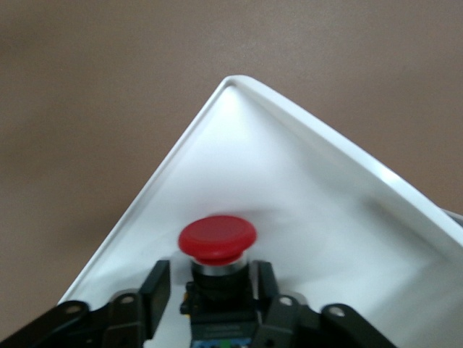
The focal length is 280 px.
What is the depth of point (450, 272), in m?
0.159
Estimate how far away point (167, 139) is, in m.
0.292
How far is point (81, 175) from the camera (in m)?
0.298
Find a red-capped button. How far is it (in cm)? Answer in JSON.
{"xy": [218, 239], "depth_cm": 13.9}
